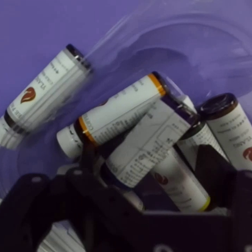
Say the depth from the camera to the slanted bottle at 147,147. 147 millimeters.
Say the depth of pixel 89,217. 99 millimeters.
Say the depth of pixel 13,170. 189 millimeters.
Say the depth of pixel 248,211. 93 millimeters.
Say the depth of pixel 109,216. 85 millimeters.
